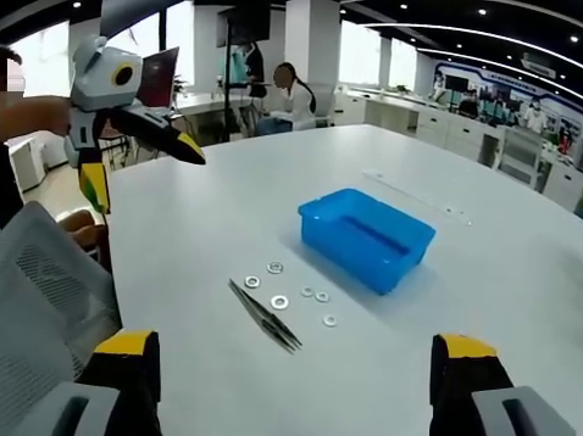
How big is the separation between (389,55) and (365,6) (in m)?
1.899

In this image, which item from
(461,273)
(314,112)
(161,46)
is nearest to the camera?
(461,273)

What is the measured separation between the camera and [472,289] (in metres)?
0.291

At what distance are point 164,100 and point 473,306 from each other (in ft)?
3.196

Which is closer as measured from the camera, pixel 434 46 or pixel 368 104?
pixel 368 104

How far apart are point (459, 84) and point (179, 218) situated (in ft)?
18.049

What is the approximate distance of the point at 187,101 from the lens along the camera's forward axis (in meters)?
2.334

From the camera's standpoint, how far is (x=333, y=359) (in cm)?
22.1

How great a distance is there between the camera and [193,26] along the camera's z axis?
305.7 centimetres

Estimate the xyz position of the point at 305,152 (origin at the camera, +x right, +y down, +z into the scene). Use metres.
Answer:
(0.041, -0.196, 0.759)

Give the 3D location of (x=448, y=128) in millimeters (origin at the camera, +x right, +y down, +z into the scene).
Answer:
(1620, -941, 2214)

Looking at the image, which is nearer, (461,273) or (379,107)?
(461,273)

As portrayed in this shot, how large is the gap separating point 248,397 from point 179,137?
286mm

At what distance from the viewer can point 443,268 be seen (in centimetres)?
33.1

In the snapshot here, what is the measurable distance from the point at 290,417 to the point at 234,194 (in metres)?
0.418

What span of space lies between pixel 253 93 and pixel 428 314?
2504 millimetres

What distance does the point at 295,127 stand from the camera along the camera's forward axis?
230.4 centimetres

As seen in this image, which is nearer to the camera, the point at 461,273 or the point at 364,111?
the point at 461,273

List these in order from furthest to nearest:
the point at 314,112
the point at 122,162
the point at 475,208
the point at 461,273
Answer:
the point at 122,162
the point at 314,112
the point at 475,208
the point at 461,273

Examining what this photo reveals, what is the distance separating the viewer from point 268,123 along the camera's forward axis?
224.6 cm

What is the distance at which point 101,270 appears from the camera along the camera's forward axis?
11.38 inches

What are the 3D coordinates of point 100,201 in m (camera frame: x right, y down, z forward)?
(-0.156, -0.014, 0.169)

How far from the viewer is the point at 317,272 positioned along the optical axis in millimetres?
329
